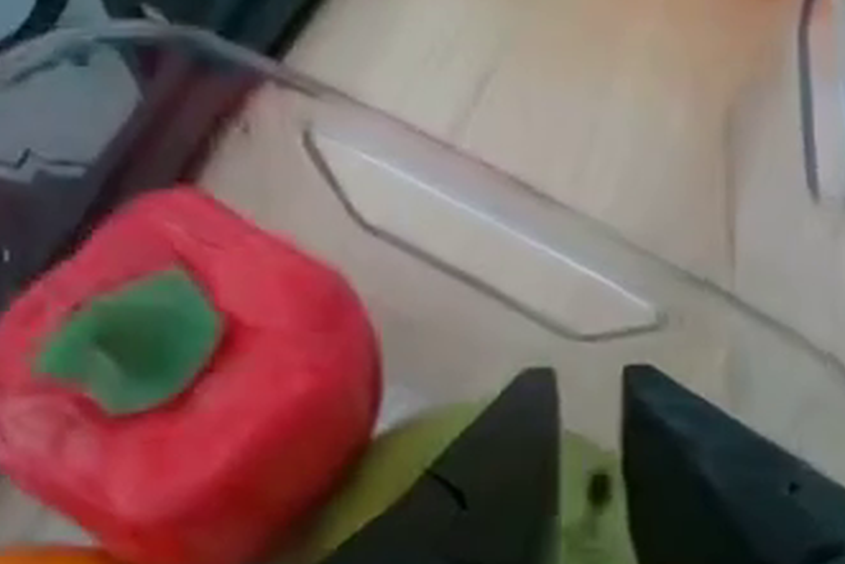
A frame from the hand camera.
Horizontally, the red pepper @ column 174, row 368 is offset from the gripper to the left.
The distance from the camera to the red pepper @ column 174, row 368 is 5.6 in.
